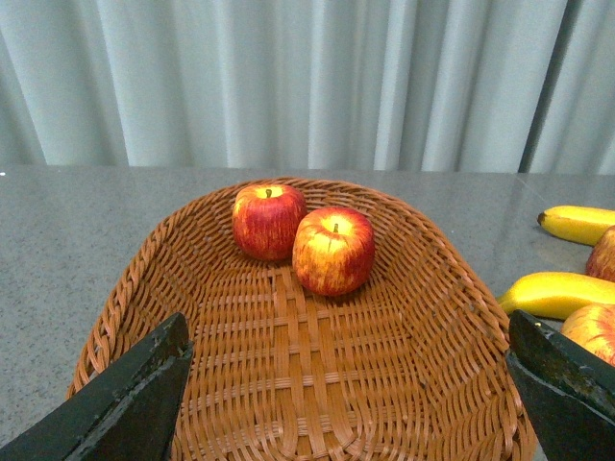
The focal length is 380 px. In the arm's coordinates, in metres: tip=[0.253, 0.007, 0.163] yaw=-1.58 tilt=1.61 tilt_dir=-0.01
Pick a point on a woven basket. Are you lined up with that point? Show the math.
Woven basket: pixel (387, 370)
Going straight down, the gripper lands: below the picture
Offset right in the picture ≈ 0.050 m
Offset up in the picture ≈ 0.110 m
Picture right, in the arm's axes = (cos(yaw), sin(yaw)) = (cos(-1.58), sin(-1.58)) = (-0.009, -1.000)
Picture up, in the arm's axes = (-sin(yaw), cos(yaw)) = (1.000, -0.009)
Move = offset right × picture right + offset up × picture up = 0.050 × (-0.009, -1.000) + 0.110 × (1.000, -0.009) = (0.110, -0.051) m
New position = tip + move = (0.253, 0.007) + (0.110, -0.051) = (0.363, -0.044) m
Length of the move = √(0.110² + (-0.051)²) = 0.121 m
Lined up (within 0.02 m)? 0.121 ≥ 0.02, so no
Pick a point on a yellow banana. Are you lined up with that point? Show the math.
Yellow banana: pixel (552, 295)
Going straight down, the gripper lands: below the picture
Offset right in the picture ≈ 0.195 m
Offset up in the picture ≈ 0.175 m
Picture right, in the arm's axes = (cos(yaw), sin(yaw)) = (cos(-1.58), sin(-1.58)) = (-0.009, -1.000)
Picture up, in the arm's axes = (-sin(yaw), cos(yaw)) = (1.000, -0.009)
Move = offset right × picture right + offset up × picture up = 0.195 × (-0.009, -1.000) + 0.175 × (1.000, -0.009) = (0.173, -0.197) m
New position = tip + move = (0.253, 0.007) + (0.173, -0.197) = (0.426, -0.190) m
Length of the move = √(0.173² + (-0.197)²) = 0.262 m
Lined up (within 0.02 m)? 0.262 ≥ 0.02, so no
